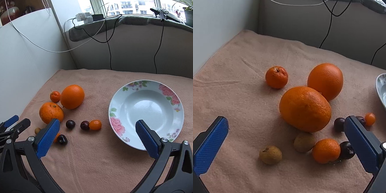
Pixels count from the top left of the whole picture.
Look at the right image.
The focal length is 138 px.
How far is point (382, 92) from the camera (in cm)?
27.4
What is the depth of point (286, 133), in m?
0.188
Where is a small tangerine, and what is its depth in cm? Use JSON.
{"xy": [276, 77], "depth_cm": 23.8}
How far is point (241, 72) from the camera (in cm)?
26.6
